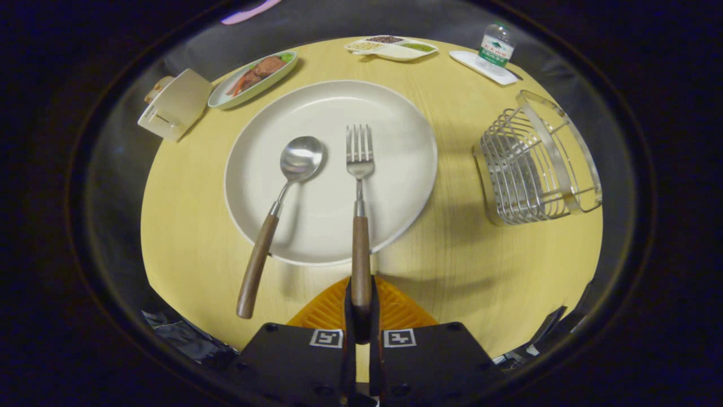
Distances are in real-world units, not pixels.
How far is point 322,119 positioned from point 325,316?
0.695 feet

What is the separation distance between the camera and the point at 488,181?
0.141 meters

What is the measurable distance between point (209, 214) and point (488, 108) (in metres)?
0.407

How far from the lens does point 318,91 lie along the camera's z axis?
175mm

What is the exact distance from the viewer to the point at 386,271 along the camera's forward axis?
0.504 ft

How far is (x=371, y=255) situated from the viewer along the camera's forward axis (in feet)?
0.518

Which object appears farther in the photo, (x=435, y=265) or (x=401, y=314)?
(x=435, y=265)

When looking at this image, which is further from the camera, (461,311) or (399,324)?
(461,311)

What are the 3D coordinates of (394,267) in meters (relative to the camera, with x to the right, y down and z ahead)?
(0.026, 0.057, 0.154)

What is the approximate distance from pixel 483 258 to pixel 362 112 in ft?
0.707

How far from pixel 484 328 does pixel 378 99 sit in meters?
0.316

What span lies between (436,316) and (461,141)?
209 millimetres

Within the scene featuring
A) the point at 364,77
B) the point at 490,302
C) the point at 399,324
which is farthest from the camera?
the point at 364,77

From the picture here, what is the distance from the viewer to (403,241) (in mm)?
158

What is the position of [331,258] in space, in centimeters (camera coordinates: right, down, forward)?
(-2.5, 4.2, 13.7)

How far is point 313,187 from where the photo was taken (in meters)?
0.171

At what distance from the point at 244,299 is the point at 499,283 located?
22.9 cm

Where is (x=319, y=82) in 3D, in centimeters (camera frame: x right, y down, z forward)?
(-5.4, -17.4, 16.3)

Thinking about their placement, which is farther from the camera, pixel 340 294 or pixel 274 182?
pixel 274 182

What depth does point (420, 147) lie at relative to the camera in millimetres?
155

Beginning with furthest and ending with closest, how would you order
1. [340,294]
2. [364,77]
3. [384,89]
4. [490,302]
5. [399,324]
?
[364,77] > [384,89] > [490,302] > [340,294] > [399,324]

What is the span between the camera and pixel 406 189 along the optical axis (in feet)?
0.508

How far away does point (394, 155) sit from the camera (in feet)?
0.546
